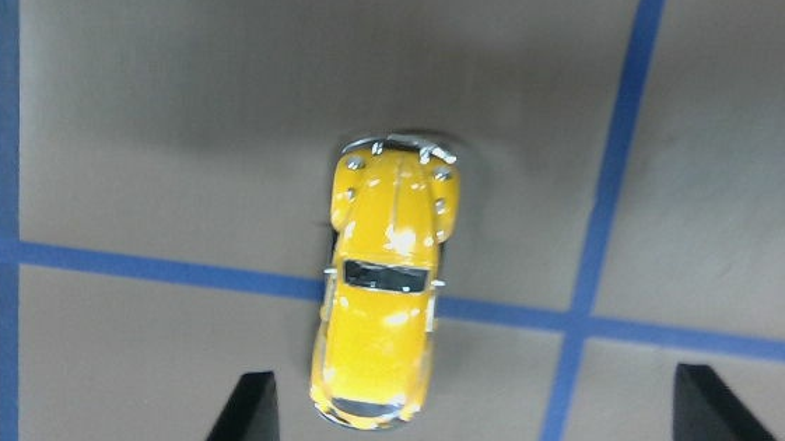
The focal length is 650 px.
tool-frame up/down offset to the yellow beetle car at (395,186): 3.8 cm up
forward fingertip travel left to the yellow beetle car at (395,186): 7.1 cm
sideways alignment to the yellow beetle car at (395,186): 2.1 cm to the left
